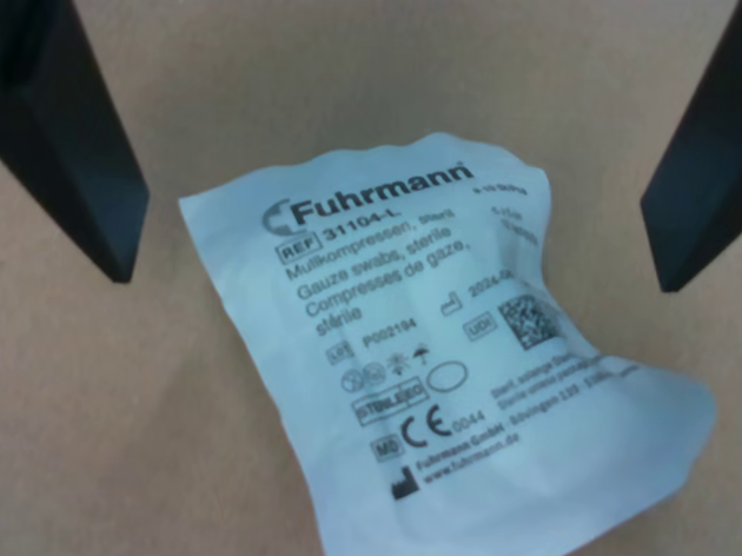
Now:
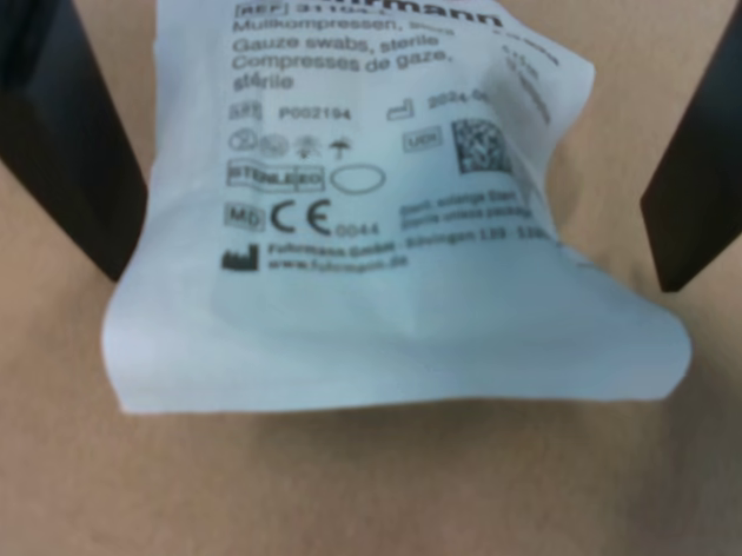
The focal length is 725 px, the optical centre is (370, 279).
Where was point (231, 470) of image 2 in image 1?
out of view
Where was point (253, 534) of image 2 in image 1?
out of view
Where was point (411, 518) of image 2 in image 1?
out of view
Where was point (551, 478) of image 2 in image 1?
out of view
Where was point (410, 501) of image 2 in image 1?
out of view
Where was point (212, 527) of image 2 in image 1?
out of view
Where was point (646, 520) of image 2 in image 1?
out of view
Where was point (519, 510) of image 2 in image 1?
out of view
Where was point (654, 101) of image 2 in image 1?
hidden
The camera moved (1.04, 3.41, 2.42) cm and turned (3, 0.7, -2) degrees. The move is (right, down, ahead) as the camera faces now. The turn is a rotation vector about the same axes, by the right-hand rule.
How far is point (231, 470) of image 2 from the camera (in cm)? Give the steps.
In image 1: out of view, so can't triangulate
Depth ≈ 10.7 cm
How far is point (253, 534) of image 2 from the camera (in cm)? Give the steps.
In image 1: out of view, so can't triangulate
Depth ≈ 10.3 cm
